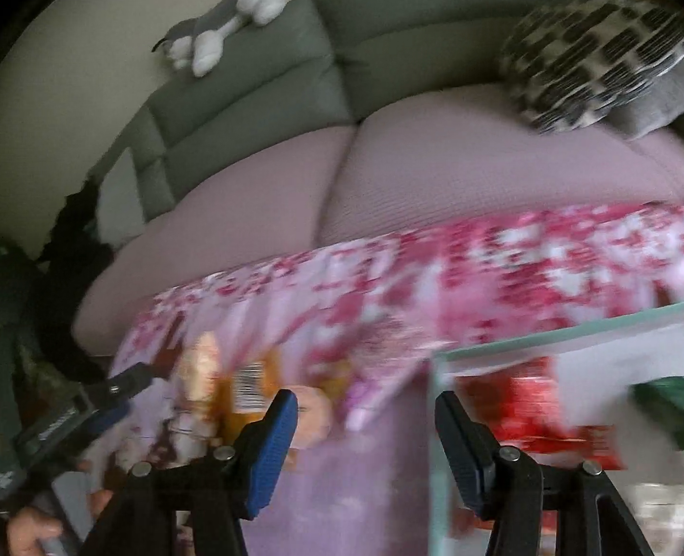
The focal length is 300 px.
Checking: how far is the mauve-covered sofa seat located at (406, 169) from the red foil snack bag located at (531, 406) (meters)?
0.365 metres
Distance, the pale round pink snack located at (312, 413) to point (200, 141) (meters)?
1.068 metres
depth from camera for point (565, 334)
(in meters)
0.155 metres
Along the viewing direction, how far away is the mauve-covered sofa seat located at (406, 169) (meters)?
0.407 metres
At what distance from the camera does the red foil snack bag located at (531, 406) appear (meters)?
0.118 metres
